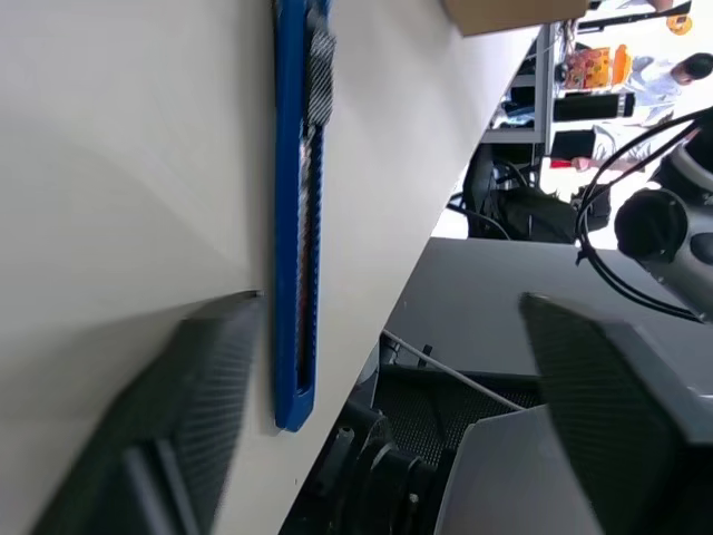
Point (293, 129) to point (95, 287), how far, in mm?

Roughly 52 mm in a straight line.

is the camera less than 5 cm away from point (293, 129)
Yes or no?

No

